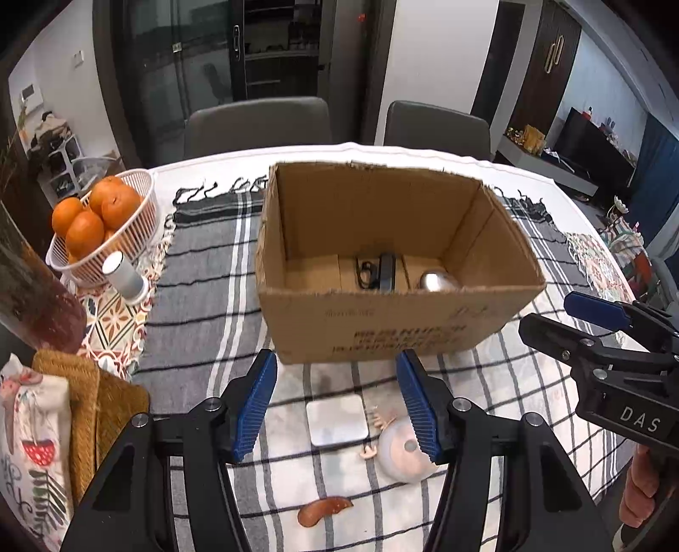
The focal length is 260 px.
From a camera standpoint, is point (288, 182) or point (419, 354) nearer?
point (288, 182)

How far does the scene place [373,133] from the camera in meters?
1.309

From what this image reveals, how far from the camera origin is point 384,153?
21.97 inches

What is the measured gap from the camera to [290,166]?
0.224 meters

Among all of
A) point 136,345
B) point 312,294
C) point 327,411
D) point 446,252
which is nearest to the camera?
point 312,294

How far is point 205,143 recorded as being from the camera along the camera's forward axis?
512 millimetres

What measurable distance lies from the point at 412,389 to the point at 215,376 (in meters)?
0.236

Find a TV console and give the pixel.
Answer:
(568, 177)

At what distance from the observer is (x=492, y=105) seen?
198.4cm

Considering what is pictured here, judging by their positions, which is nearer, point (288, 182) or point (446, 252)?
point (288, 182)

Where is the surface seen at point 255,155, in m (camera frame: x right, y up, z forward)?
(-0.185, 0.305, 0.521)

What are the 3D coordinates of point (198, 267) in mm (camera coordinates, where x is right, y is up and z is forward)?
(-196, 30, 333)

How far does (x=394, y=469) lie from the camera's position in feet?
0.638

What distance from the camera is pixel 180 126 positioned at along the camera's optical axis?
112.1 centimetres

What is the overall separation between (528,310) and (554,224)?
0.356 metres

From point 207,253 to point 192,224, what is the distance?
8.4 cm

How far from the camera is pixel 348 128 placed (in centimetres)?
146.2

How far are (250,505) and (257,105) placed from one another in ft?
2.391
